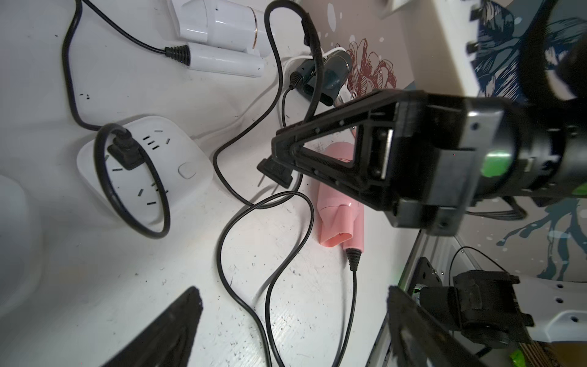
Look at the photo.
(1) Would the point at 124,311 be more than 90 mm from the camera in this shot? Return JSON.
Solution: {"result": true}
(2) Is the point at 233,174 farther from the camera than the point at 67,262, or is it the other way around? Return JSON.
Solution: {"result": "point at 233,174"}
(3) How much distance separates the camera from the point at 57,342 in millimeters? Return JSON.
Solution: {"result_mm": 157}
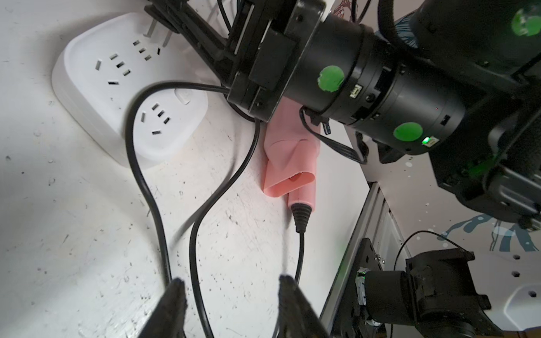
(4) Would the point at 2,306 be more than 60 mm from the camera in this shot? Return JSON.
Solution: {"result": true}
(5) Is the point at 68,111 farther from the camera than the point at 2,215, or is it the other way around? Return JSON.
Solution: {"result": "point at 68,111"}
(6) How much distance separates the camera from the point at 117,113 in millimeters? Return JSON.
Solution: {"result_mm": 155}
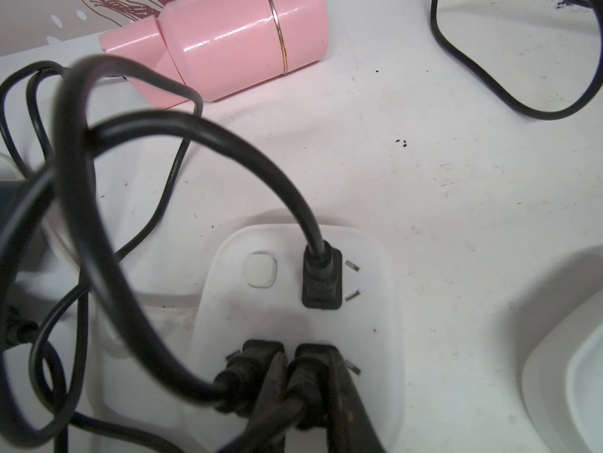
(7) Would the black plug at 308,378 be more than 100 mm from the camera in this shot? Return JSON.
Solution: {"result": false}
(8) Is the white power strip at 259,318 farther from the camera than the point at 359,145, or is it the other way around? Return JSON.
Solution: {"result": "point at 359,145"}
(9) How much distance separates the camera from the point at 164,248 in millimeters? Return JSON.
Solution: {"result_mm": 173}
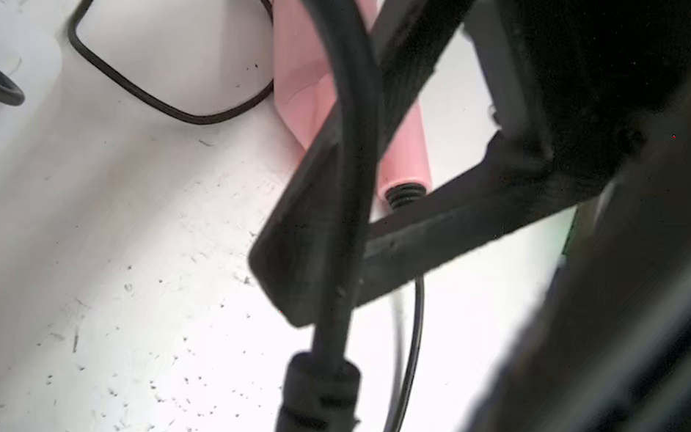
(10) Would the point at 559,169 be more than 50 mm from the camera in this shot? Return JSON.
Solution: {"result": true}
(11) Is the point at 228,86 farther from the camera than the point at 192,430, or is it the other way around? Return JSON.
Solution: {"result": "point at 228,86"}
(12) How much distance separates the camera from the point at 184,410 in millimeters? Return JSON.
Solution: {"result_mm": 225}
